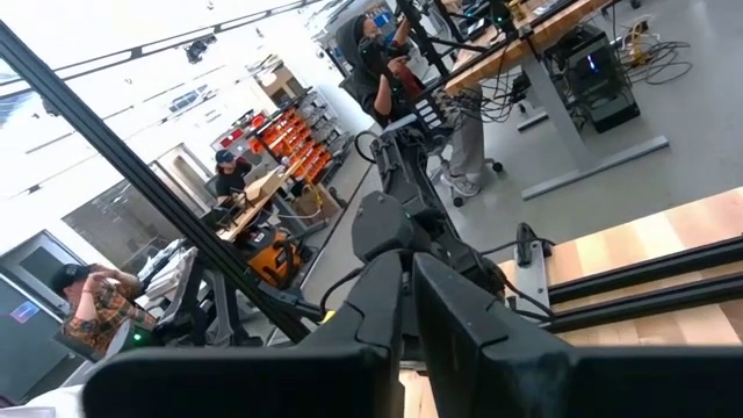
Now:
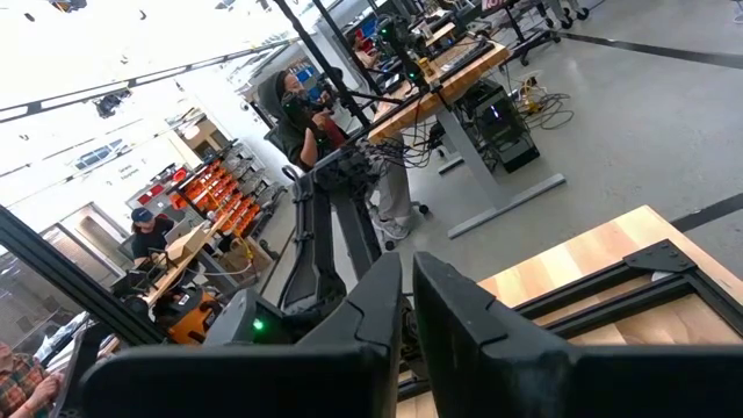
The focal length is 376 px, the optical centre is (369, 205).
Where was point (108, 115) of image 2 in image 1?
[196, 61]
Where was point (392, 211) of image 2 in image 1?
[464, 167]
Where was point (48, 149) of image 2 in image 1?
[147, 92]
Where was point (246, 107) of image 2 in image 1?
[322, 54]
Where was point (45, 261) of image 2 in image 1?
[152, 190]
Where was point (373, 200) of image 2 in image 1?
[444, 154]
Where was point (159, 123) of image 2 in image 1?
[240, 70]
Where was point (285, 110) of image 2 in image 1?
[361, 56]
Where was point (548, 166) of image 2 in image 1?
[649, 127]
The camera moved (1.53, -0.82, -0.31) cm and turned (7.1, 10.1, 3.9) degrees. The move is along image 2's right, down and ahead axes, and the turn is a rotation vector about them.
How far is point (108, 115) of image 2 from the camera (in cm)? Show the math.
Match in image 1: (196, 61)
Lens distortion: small
With the camera's turn undone = (196, 61) rotated by (-7.1, -10.1, -3.9) degrees = (108, 115)
Shift in x = 108 − 108 = 0 px, too small to triangulate
Depth by eye ≈ 411.6 cm
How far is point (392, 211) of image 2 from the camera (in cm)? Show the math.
Match in image 1: (464, 167)
Lens distortion: small
With the camera's turn undone = (464, 167) rotated by (-7.1, -10.1, -3.9) degrees = (394, 210)
Shift in x = 394 − 392 = 2 px, too small to triangulate
Depth by eye ≈ 256.3 cm
